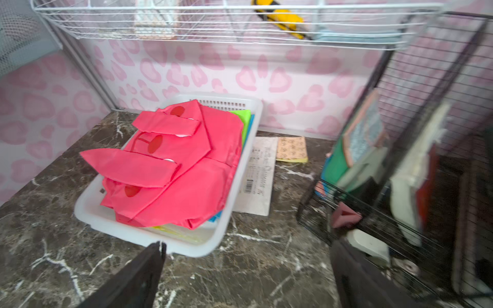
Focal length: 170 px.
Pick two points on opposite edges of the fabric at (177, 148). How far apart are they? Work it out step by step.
True span ≈ 26.8 cm
Edges: (152, 226), (194, 99)
Apparent span = √((194 - 152)² + (226 - 99)²) = 134 px
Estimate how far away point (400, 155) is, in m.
0.274
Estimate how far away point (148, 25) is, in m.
0.285
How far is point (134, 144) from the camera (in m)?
0.360
